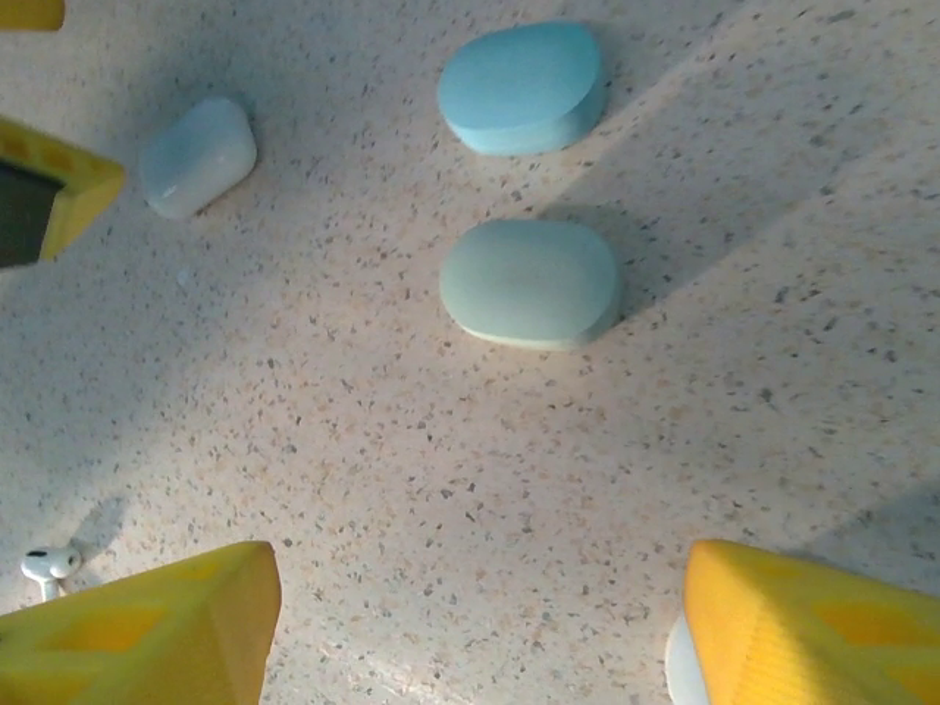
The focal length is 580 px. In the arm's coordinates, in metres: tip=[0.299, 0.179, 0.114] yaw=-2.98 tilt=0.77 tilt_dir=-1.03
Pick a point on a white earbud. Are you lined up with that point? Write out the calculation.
White earbud: at (47, 564)
Spot straight below the gripper: (588, 534)
Error right in the picture ≈ -0.238 m
Error up in the picture ≈ -0.015 m
Picture right, in the arm's axes = (cos(yaw), sin(yaw)) = (cos(-2.98), sin(-2.98)) = (-0.987, -0.161)
Picture up, in the arm's axes = (-sin(yaw), cos(yaw)) = (0.161, -0.987)
Move = error right * picture right + error up * picture up = -0.238 * (-0.987, -0.161) + (-0.015) * (0.161, -0.987) = (0.232, 0.053) m
Goal = tip + move = (0.299, 0.179) + (0.232, 0.053) = (0.531, 0.232) m
Distance to move = sqrt(0.232^2 + 0.053^2) = 0.238 m
Lined up (within 0.02 m)? 0.238 >= 0.02, so no
